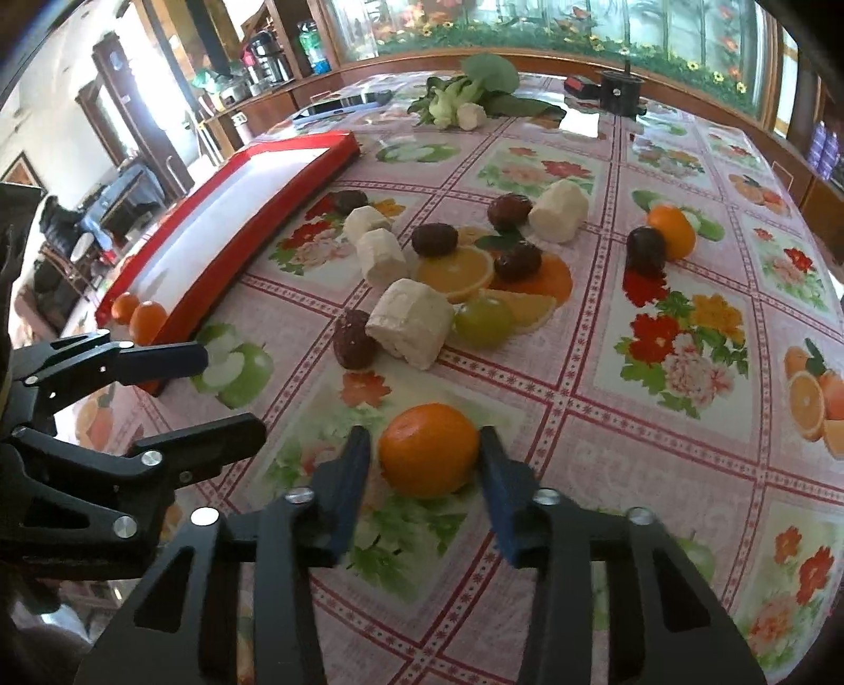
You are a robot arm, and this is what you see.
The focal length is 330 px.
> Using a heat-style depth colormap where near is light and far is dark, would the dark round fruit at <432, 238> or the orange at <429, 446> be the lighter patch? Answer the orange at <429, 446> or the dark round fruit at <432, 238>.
the orange
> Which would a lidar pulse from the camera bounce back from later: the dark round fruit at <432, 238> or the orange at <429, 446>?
the dark round fruit
